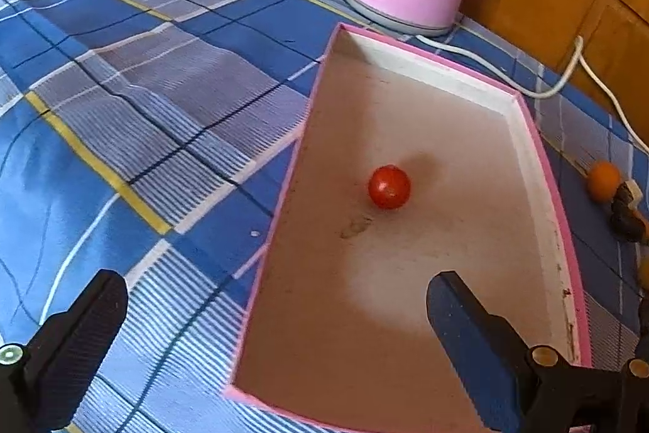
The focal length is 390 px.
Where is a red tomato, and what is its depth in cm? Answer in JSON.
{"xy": [389, 188], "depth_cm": 20.9}
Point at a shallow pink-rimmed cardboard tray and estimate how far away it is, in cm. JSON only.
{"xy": [340, 346], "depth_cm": 16.2}
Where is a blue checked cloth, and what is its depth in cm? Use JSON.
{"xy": [116, 94], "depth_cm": 25.1}
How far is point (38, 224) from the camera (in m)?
0.198
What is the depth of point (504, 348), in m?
0.069
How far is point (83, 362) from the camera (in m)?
0.076
